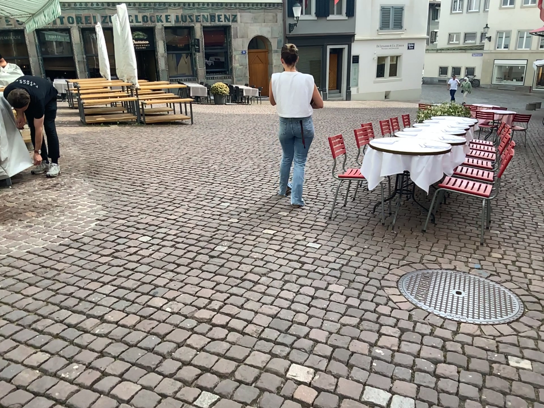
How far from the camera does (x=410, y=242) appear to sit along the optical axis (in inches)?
147

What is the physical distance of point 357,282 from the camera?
2.96 metres

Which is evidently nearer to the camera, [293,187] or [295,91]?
[295,91]

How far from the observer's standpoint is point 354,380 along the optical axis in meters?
2.01

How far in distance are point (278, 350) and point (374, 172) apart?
7.36 ft

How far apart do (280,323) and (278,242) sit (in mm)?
1211

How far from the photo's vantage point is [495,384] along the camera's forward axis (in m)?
2.03

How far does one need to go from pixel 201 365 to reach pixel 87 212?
2.56 meters

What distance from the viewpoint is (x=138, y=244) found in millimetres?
3426

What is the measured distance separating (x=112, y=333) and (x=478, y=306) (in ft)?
6.80

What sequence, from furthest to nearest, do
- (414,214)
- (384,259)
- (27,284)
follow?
(414,214), (384,259), (27,284)

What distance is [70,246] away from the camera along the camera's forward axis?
3.34 meters

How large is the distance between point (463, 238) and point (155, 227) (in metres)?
2.64

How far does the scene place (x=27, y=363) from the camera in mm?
2051

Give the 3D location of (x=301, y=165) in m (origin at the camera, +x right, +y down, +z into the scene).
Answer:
(0.35, -0.39, 4.63)

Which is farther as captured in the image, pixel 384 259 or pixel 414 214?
pixel 414 214

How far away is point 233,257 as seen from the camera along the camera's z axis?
10.7 feet

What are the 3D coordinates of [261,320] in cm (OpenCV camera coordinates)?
(-3, 63, 245)

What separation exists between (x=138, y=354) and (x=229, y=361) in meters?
0.43

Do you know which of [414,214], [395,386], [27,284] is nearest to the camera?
[395,386]

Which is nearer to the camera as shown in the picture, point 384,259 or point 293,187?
point 384,259

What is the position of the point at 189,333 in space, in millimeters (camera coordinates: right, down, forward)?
(-398, 658, 2301)

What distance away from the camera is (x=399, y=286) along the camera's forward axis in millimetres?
2916
